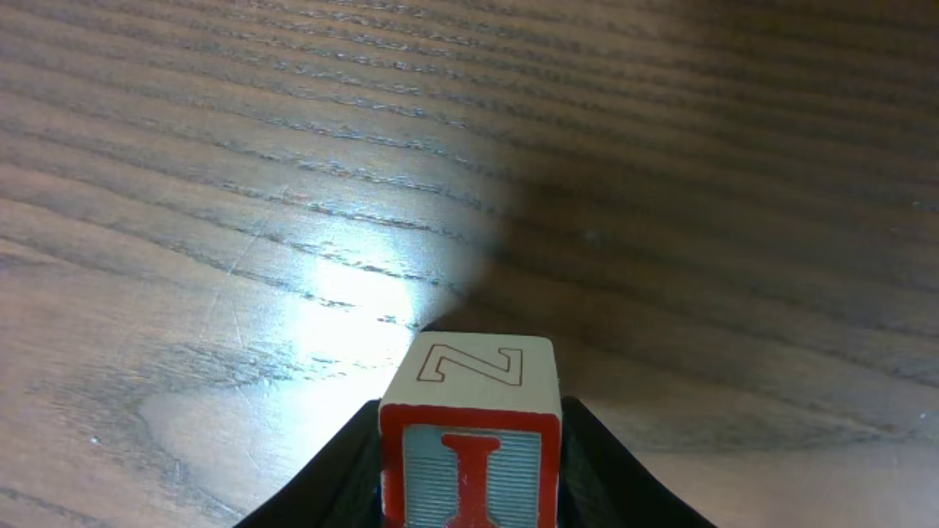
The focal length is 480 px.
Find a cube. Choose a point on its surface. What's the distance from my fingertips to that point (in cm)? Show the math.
Where the fingertips would meet: pixel (464, 436), depth: about 9.5 cm
Cube: pixel (471, 402), depth: about 7.9 cm
Forward = object depth - fingertip depth = 7.9 - 9.5 = -1.6 cm
Right of the fingertips: about 0.1 cm
Down from the fingertips: about -1.2 cm
Straight-line distance = sqrt(forward^2 + right^2 + down^2) = sqrt((-1.6)^2 + 0.1^2 + (-1.2)^2) = 2.0 cm
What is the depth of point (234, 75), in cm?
9.8
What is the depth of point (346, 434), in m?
0.079
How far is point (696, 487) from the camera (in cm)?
10.9
